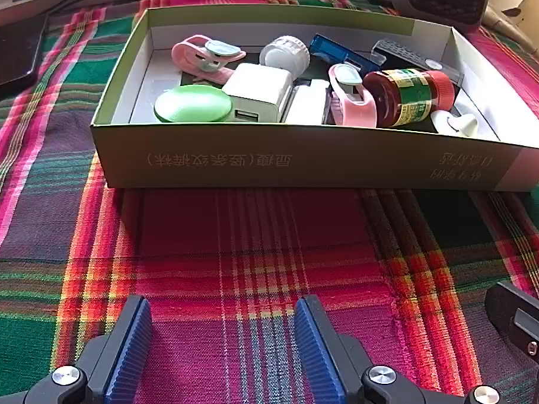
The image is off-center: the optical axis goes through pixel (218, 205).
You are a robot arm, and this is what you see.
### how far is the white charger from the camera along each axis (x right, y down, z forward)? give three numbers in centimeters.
(1.8, -5.8, 17.2)

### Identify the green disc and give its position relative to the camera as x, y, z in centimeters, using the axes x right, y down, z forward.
(-1.1, -4.3, 14.6)

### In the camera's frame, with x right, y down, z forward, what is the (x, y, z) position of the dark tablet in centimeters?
(-18.4, -12.6, 25.0)

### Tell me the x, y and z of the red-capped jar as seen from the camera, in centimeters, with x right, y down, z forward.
(9.9, -5.9, 16.7)

